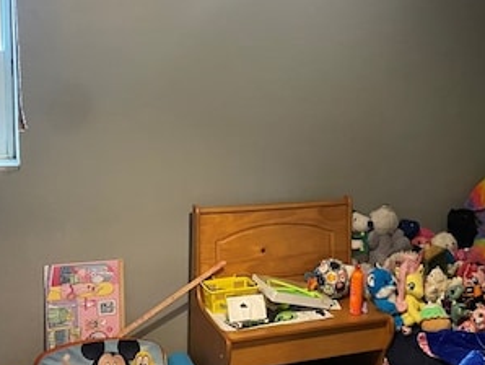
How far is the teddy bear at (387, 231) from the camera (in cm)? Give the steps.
Opposite edges: (383, 205), (383, 265)
Real size ≈ 28.5 cm
Size in pixels = 265 - 205 = 60 px
Focal length ≈ 730 px
Distance = focal length × real size / size in pixels = 730 × 28.5 / 60 = 346.8 cm
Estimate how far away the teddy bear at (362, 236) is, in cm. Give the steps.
Opposite edges: (360, 212), (360, 262)
Real size ≈ 24.0 cm
Size in pixels = 262 - 212 = 50 px
Distance = focal length × real size / size in pixels = 730 × 24.0 / 50 = 350.4 cm
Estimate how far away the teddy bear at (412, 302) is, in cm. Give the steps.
Opposite edges: (413, 271), (412, 329)
Real size ≈ 25.1 cm
Size in pixels = √((413 - 412)² + (329 - 271)²) = 58 px
Distance = focal length × real size / size in pixels = 730 × 25.1 / 58 = 315.9 cm
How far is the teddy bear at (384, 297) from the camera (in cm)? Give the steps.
Opposite edges: (388, 269), (396, 327)
Real size ≈ 26.0 cm
Size in pixels = √((396 - 388)² + (327 - 269)²) = 59 px
Distance = focal length × real size / size in pixels = 730 × 26.0 / 59 = 321.7 cm
